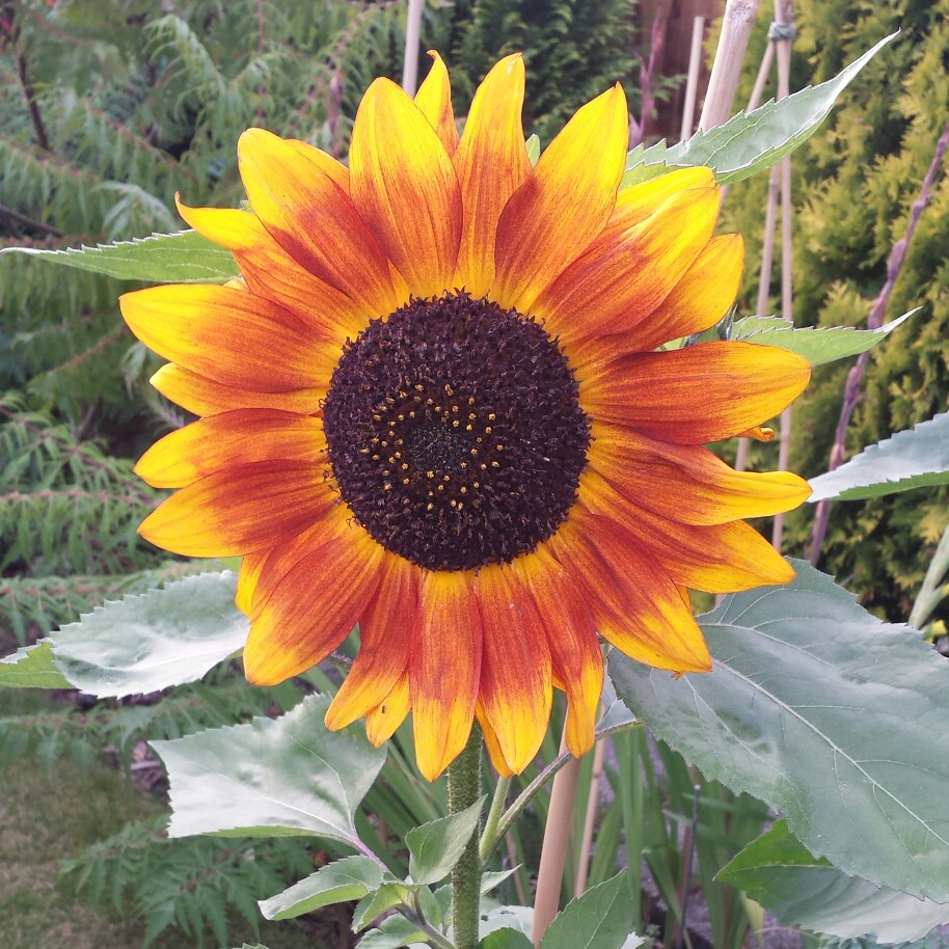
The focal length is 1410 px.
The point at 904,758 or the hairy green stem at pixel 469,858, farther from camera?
hairy green stem at pixel 469,858
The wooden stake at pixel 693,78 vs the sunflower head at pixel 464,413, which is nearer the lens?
sunflower head
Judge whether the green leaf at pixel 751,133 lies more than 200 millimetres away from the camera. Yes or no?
yes
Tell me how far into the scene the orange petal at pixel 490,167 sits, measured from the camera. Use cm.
30.1
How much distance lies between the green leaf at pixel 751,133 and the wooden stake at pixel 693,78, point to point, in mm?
221
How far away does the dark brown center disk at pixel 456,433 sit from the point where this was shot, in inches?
12.6
